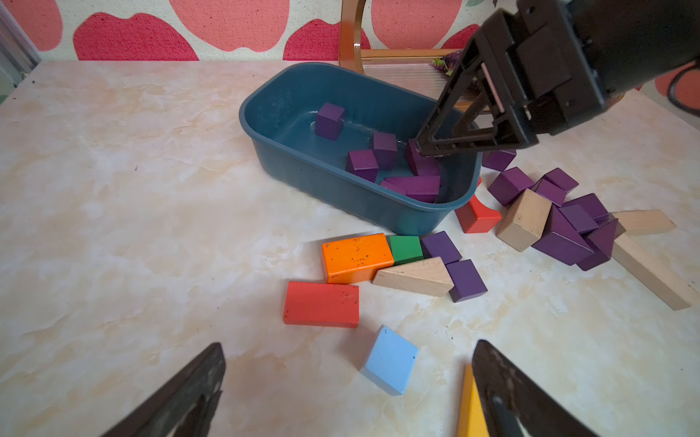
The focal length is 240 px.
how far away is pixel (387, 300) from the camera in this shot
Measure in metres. about 0.219m
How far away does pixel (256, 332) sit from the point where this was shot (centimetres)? about 19.5cm
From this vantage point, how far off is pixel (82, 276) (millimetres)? about 204mm
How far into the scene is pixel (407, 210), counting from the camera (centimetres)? about 21.5cm
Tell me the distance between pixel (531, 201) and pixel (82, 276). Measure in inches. about 17.0in
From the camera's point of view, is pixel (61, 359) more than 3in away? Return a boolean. true
